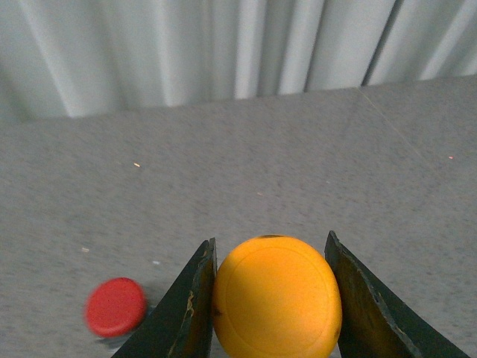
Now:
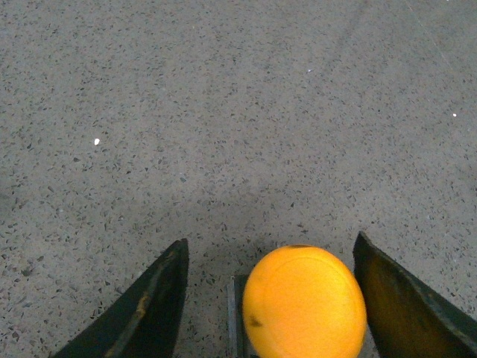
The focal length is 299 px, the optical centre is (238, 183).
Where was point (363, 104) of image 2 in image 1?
[368, 203]
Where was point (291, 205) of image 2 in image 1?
hidden
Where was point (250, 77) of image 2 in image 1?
[291, 196]
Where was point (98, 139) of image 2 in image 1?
hidden
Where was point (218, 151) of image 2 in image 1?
hidden
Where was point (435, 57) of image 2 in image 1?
[412, 156]
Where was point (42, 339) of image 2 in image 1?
out of view
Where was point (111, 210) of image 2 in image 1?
hidden
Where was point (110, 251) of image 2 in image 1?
hidden
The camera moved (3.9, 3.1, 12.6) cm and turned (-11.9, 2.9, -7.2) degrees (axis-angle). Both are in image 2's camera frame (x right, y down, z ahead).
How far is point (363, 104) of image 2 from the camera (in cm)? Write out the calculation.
Same point in image 1: (368, 203)
Lens distortion: small
Without the rotation = (368, 203) rotated by (11.9, -2.9, 7.2) degrees = (351, 156)
Parallax in y = 156 − 104 = 52 px
Pixels from centre = 156 − 183 = -27 px
Depth = (focal length × move down − pixels from centre × move ahead) ÷ parallax = (299 × 3.1 − (-27) × 12.6) ÷ 52 = (926.9 − (-340.2)) ÷ 52 = 1267.1 ÷ 52 = 24.4 cm
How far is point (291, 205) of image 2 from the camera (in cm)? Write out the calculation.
Same point in image 1: hidden, so can't triangulate
Estimated depth ≈ 18.6 cm
